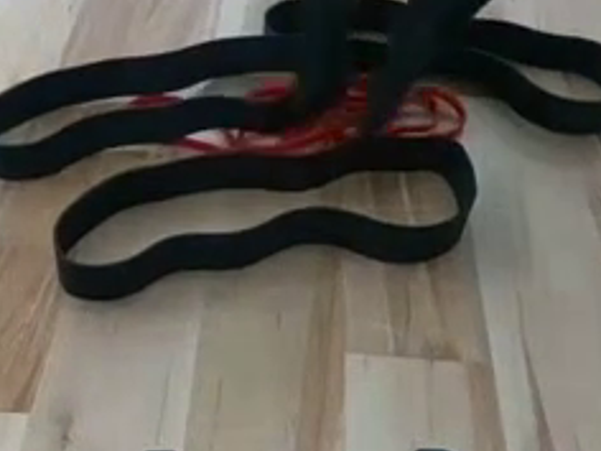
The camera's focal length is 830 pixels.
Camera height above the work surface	7in
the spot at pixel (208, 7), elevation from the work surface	0in
